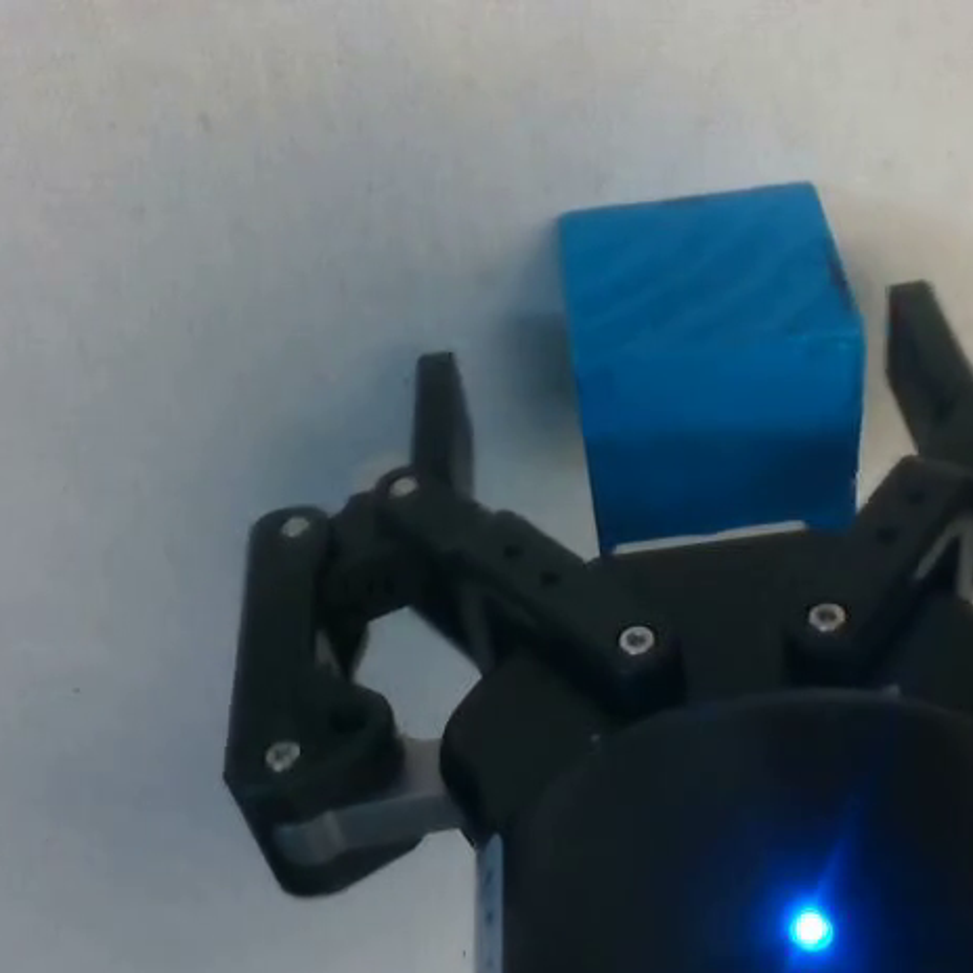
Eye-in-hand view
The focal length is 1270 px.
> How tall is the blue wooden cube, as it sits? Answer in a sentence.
It stands 5.1 cm high.
